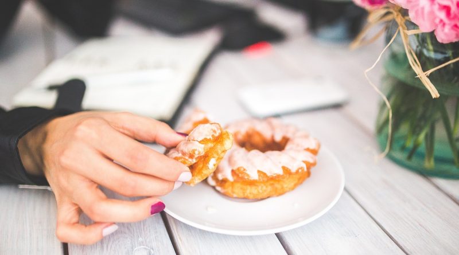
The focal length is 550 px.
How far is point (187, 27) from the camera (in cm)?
80.8
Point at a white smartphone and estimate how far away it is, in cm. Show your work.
Location: (291, 96)
Edge pixels: (240, 101), (345, 91)
Span in pixels = √((345 − 240)² + (101 − 91)²) = 105 px
Actual span ≈ 11.7 cm
Depth = focal length × actual span ÷ span in pixels = 550 × 11.7 ÷ 105 = 61.3 cm
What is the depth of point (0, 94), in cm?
62.0
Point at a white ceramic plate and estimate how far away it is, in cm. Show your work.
Location: (260, 211)
Edge pixels: (169, 214), (341, 190)
Span in pixels = √((341 − 169)² + (214 − 190)²) = 174 px
Actual span ≈ 13.2 cm
Depth = focal length × actual span ÷ span in pixels = 550 × 13.2 ÷ 174 = 41.7 cm
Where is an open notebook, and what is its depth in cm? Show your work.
Location: (128, 73)
Edge pixels: (14, 97), (209, 56)
Span in pixels = √((209 − 14)² + (97 − 56)²) = 199 px
Actual span ≈ 22.4 cm
Depth = focal length × actual span ÷ span in pixels = 550 × 22.4 ÷ 199 = 61.9 cm
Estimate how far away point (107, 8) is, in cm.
78.9
